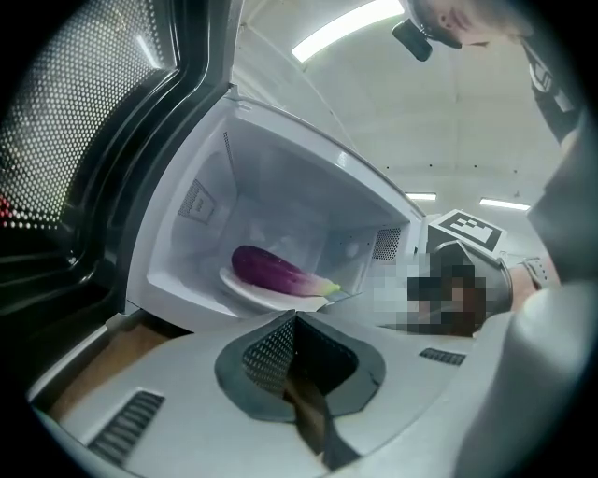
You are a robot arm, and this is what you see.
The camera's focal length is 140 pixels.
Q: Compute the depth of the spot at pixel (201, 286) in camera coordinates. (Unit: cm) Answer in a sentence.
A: The spot at pixel (201, 286) appears at a camera distance of 13.0 centimeters.
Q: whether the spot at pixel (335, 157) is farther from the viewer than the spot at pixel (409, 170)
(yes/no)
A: no
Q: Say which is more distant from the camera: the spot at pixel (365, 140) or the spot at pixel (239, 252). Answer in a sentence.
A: From the camera's viewpoint, the farther of the spot at pixel (365, 140) and the spot at pixel (239, 252) is the spot at pixel (365, 140).
